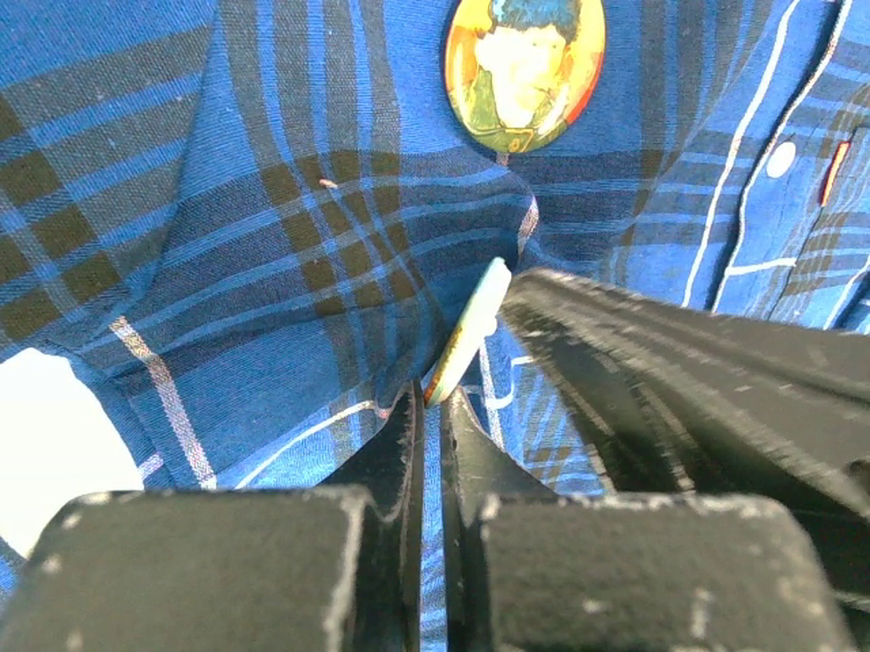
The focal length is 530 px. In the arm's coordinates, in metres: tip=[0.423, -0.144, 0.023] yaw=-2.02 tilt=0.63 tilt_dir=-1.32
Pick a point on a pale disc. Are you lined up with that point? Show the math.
Pale disc: pixel (472, 326)
Spot straight below the gripper: (416, 375)
Offset right in the picture ≈ 0.007 m
Offset up in the picture ≈ 0.023 m
Picture right, in the arm's axes = (cos(yaw), sin(yaw)) = (cos(-2.02), sin(-2.02)) = (-0.434, -0.901)
Picture up, in the arm's axes = (-sin(yaw), cos(yaw)) = (0.901, -0.434)
Move = offset right × picture right + offset up × picture up = 0.007 × (-0.434, -0.901) + 0.023 × (0.901, -0.434) = (0.018, -0.016) m
Target = tip + move = (0.423, -0.144) + (0.018, -0.016) = (0.441, -0.160) m
Length of the move = √(0.018² + (-0.016)²) = 0.024 m
Lined up (within 0.02 m)? 0.024 ≥ 0.02, so no
